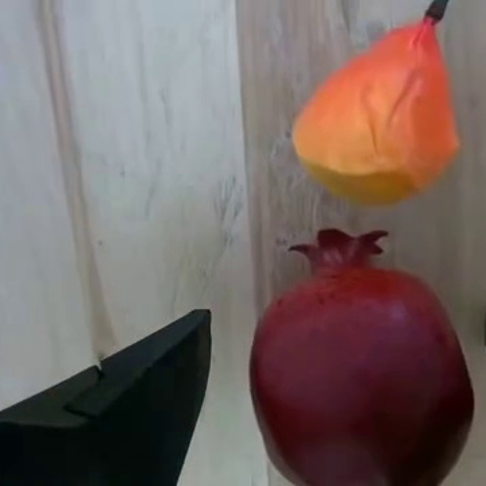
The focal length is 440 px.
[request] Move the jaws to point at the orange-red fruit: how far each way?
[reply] Right: 0.2 centimeters, up: 5.0 centimeters.
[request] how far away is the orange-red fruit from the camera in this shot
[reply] ~7.5 centimeters.
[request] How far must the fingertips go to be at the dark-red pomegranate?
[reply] ~3.7 centimeters.
